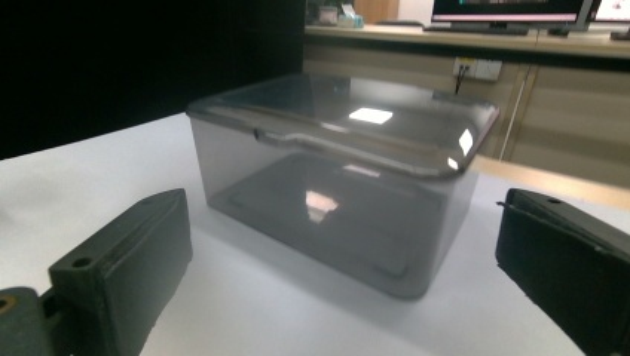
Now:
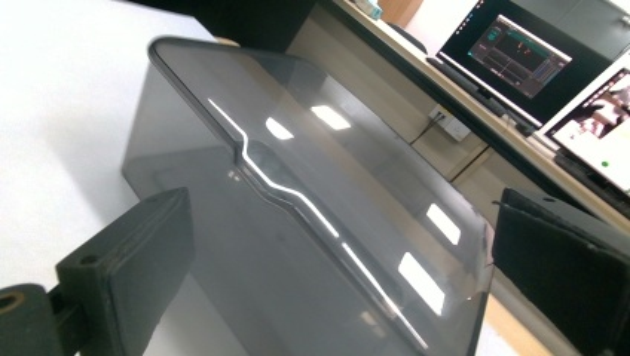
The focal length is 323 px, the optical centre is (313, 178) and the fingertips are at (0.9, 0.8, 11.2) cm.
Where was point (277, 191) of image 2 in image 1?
[288, 140]
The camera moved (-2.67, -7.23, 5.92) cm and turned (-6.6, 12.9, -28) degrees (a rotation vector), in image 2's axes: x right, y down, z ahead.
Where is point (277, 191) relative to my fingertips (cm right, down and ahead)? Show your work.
Same point in image 1: (288, 140)
Lens distortion: small
Corrected for the turn = (288, 140) rotated by (6.6, -12.9, 28) degrees = (246, 75)
Disparity in y = 75 - 191 = -116 px
Pixels from centre = 75 - 178 = -103 px
Depth = (focal length · move down - pixels from centre · move ahead) / disparity = (323 · (-7.23) - (-103) · 5.92) / (-116) = (-2335.29 - (-609.76)) / (-116) = -1725.53 / (-116) = 14.9 cm
Right of the camera = (x - centre x) · depth / focal length = (277 - 313) · 14.9 / 323 = -1.7 cm
Down from the camera = (y - centre y) · depth / focal length = (191 - 178) · 14.9 / 323 = 0.6 cm
Offset = (right, down, depth) - fingertips = (-1.7, 0.6, 14.9) - (0.9, 0.8, 11.2) = (-2.6, -0.2, 3.7) cm
Between the fingers? no
